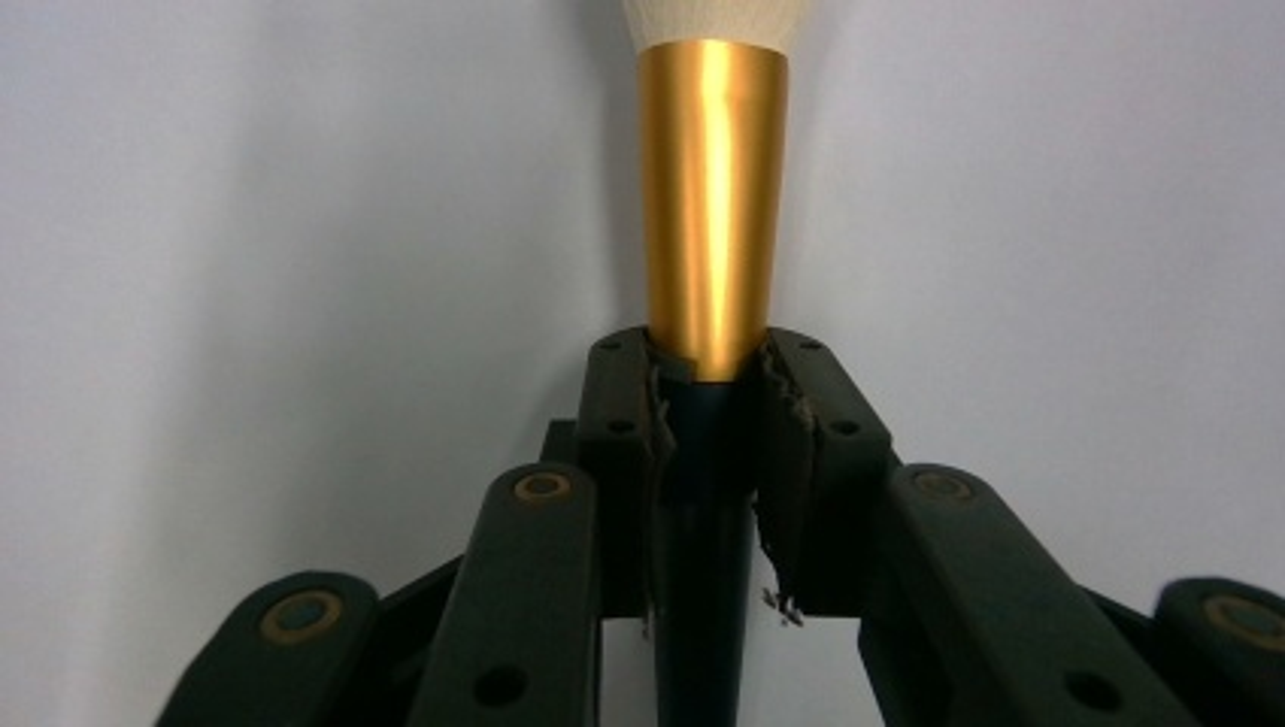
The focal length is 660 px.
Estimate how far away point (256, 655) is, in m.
0.05
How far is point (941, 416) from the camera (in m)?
0.11
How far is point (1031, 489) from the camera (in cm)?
11.5
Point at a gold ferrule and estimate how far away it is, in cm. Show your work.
Location: (710, 83)
Endpoints: (644, 210), (774, 210)
Span in pixels = 774 - 644 = 130 px
Real span ~ 1.6 cm
Depth = focal length * real span / span in pixels = 660 * 1.6 / 130 = 8.1 cm
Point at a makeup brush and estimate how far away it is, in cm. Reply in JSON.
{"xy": [710, 43], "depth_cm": 7.5}
